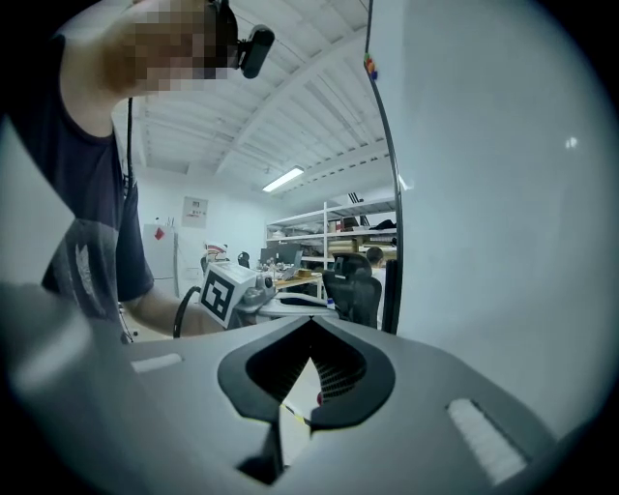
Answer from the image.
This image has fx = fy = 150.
Input: Is the surface at (185, 214) nearer to the camera than the surface at (244, 221), or the other way round?
1) the surface at (185, 214) 2) the surface at (244, 221)
Output: 1)
Input: What is the depth value of the surface at (203, 218)?
1) 2.36 meters 2) 4.11 meters
Output: 1)
Input: The surface at (293, 193) and the surface at (236, 165): which is further from the camera?
1) the surface at (236, 165) 2) the surface at (293, 193)
Output: 2)
Input: What distance separates the surface at (236, 165) from the surface at (203, 218)?
1) 1.20 meters 2) 0.70 meters
Output: 1)
Input: Is the surface at (292, 121) or is the surface at (362, 174) the farther one from the camera?
1) the surface at (362, 174) 2) the surface at (292, 121)
Output: 1)
Input: The surface at (293, 193) to the surface at (362, 174), how far?
1) 1.19 meters 2) 1.84 meters 3) 0.77 meters
Output: 2)
